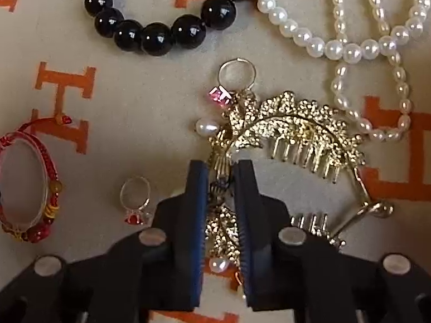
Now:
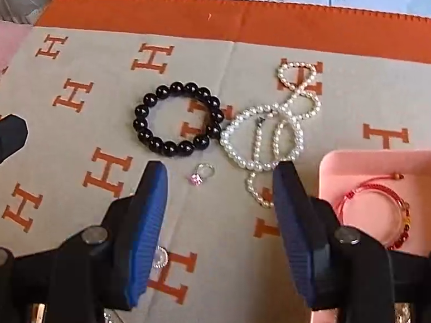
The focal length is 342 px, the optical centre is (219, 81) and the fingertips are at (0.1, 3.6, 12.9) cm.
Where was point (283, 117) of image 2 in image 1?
out of view
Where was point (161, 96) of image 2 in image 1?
out of view
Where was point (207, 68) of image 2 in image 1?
out of view
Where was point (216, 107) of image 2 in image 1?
out of view
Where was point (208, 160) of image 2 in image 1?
[239, 49]
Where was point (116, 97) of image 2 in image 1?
out of view
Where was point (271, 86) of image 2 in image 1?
out of view
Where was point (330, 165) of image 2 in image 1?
out of view
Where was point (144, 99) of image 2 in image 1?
out of view
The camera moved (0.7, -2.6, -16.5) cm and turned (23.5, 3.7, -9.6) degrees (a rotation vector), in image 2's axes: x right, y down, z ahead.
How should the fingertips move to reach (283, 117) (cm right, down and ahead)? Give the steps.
Match in image 1: out of view, so can't triangulate
Estimated depth ≈ 32.1 cm
Right of the camera = (x - centre x) * depth / focal length = (283 - 219) * 32.1 / 342 = 6.0 cm
Down from the camera = (y - centre y) * depth / focal length = (117 - 81) * 32.1 / 342 = 3.4 cm
Offset = (right, down, depth) - fingertips = (6.0, 3.4, 32.1) - (0.1, 3.6, 12.9) = (5.9, -0.2, 19.2) cm
Between the fingers? no
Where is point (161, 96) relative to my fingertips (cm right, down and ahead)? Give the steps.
Match in image 1: out of view, so can't triangulate
Estimated depth ≈ 35.3 cm
Right of the camera = (x - centre x) * depth / focal length = (161 - 219) * 35.3 / 342 = -6.0 cm
Down from the camera = (y - centre y) * depth / focal length = (96 - 81) * 35.3 / 342 = 1.5 cm
Offset = (right, down, depth) - fingertips = (-6.0, 1.5, 35.3) - (0.1, 3.6, 12.9) = (-6.1, -2.1, 22.4) cm
Between the fingers? no
